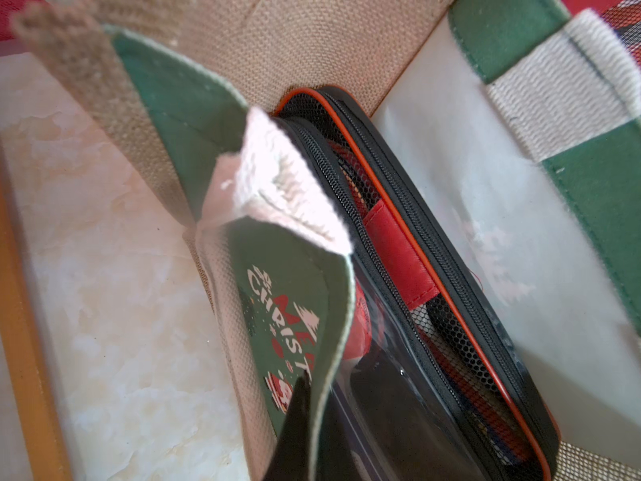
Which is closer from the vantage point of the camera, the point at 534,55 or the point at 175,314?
the point at 534,55

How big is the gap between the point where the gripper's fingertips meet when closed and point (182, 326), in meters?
0.211

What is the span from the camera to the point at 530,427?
14.3 centimetres

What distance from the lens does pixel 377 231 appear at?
152 millimetres

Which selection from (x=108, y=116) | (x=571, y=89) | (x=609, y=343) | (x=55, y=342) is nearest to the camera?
(x=108, y=116)

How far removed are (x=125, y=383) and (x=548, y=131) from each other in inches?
13.38

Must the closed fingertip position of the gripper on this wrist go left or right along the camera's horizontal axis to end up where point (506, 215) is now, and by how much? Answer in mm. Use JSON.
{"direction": "right", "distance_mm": 96}

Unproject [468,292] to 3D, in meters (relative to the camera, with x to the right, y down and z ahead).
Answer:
(0.076, 0.025, 0.141)

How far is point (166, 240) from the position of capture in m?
0.268

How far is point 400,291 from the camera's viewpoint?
156mm

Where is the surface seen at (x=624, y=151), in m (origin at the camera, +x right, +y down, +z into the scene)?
(0.107, -0.029, 0.097)

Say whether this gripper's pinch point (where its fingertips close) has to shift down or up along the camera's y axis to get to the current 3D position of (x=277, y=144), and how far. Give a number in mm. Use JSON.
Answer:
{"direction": "up", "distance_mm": 69}

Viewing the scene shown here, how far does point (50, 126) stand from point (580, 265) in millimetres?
428

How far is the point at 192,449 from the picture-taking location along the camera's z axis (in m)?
0.244

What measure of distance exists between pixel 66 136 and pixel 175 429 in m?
0.288

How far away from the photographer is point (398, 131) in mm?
171

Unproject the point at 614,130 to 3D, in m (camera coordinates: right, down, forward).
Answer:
(0.104, -0.036, 0.097)

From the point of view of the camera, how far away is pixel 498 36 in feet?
0.364

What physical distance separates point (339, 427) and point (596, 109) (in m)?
0.132

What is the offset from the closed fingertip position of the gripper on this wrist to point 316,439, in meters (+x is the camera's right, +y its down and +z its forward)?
(0.001, -0.005, -0.032)

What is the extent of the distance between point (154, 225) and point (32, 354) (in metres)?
0.132

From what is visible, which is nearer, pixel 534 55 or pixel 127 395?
pixel 534 55

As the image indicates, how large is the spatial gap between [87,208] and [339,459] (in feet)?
1.027

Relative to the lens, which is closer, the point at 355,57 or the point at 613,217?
the point at 613,217

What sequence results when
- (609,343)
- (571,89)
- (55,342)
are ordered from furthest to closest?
1. (55,342)
2. (609,343)
3. (571,89)

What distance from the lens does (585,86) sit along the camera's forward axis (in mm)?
97

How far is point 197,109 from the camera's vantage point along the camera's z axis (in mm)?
63
